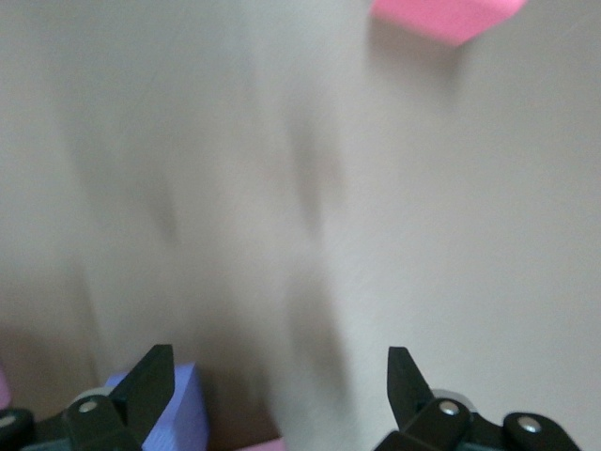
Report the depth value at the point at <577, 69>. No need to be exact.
232mm
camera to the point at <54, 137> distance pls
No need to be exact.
218mm
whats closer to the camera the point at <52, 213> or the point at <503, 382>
The point at <52, 213>
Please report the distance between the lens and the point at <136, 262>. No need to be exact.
239mm
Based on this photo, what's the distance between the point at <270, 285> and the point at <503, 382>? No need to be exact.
198mm
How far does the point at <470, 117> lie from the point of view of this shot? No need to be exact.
234mm
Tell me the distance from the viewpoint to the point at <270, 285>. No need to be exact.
249mm
